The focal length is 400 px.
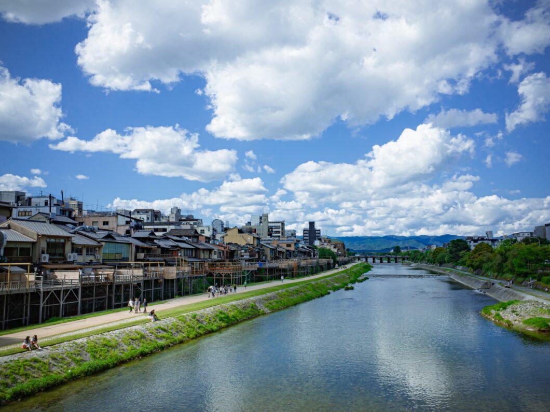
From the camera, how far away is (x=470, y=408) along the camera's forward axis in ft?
68.5

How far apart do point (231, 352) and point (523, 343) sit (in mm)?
25780

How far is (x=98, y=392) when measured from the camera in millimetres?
22728

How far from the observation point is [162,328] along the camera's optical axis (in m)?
34.8

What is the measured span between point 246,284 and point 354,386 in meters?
55.1

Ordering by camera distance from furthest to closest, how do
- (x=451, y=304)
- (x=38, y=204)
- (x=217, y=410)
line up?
1. (x=38, y=204)
2. (x=451, y=304)
3. (x=217, y=410)

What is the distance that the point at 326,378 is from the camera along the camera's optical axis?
25.9 m

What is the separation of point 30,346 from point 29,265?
16.1 m

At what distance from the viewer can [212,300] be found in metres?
50.6

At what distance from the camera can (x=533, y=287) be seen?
213ft

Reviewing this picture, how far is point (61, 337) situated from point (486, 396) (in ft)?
89.8

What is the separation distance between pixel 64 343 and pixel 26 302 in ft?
32.4

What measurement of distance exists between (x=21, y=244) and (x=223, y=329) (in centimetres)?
2197

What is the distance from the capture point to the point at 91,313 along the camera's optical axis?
1527 inches

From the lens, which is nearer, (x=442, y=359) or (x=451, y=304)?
(x=442, y=359)

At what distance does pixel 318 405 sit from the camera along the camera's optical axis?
21.3 meters

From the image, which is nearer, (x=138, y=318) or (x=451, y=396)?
(x=451, y=396)

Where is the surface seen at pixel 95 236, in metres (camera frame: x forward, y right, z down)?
(52.34, -23.54, 4.03)

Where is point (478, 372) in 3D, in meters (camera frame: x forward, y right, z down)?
(26.92, 13.83, 11.36)

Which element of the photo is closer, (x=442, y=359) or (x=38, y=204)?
(x=442, y=359)

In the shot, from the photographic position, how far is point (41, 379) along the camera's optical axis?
2290cm

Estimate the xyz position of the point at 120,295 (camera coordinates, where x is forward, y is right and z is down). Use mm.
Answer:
(46159, -17898, 10332)

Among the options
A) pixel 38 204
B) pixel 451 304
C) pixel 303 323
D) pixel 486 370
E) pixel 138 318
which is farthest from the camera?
pixel 38 204
